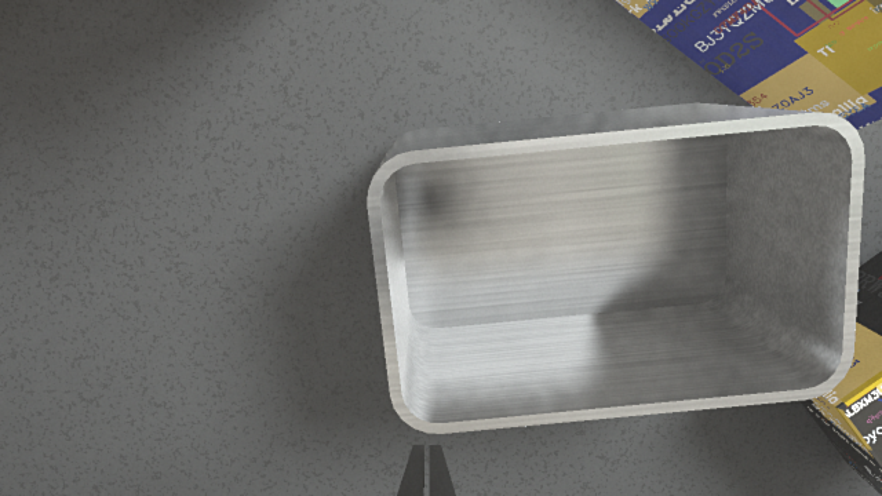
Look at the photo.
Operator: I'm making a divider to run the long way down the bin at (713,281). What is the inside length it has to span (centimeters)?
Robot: 11.4
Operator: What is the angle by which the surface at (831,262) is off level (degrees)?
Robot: 90
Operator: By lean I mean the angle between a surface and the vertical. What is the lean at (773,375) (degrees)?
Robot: 0
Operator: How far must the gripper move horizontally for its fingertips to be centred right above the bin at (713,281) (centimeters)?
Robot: 5.5
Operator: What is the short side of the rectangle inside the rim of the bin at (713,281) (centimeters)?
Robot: 6.8
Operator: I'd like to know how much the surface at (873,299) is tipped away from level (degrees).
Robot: 90
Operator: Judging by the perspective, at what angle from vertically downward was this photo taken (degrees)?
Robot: 14
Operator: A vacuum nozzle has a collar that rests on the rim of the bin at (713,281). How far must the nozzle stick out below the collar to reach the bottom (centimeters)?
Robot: 7.1
